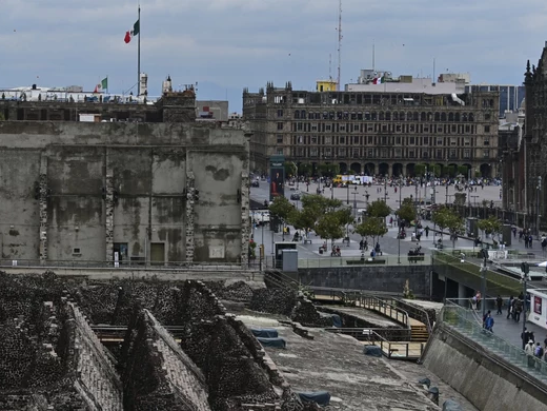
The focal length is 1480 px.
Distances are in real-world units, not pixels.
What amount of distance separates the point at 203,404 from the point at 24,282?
29834 mm

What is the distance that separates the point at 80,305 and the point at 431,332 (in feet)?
45.0

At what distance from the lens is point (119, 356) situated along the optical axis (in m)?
44.2

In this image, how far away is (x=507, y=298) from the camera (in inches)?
2455

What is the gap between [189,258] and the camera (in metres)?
71.5

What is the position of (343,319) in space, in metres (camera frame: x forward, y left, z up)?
(63.30, -2.99, -4.89)

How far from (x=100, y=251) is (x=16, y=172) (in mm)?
5560

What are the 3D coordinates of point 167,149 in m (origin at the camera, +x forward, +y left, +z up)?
(71.92, 5.13, 2.73)

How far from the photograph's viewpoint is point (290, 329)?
5534 cm

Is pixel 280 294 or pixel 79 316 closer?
pixel 79 316

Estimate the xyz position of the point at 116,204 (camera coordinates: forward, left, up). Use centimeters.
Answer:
(7153, 758, 3)

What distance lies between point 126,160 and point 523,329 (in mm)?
26842

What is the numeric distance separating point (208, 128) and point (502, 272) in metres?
16.0

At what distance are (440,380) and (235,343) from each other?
1522 centimetres

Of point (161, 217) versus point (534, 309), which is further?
point (161, 217)

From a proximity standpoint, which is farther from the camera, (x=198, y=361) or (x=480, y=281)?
(x=480, y=281)

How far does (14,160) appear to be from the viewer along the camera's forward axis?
71691mm

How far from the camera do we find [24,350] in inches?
1515

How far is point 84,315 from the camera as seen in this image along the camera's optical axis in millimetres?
48690

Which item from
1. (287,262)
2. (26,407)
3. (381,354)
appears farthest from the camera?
(287,262)

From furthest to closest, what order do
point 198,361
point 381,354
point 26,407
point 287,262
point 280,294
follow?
point 287,262 > point 280,294 > point 381,354 > point 198,361 > point 26,407

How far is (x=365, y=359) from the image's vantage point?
164ft

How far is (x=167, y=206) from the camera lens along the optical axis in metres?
71.7
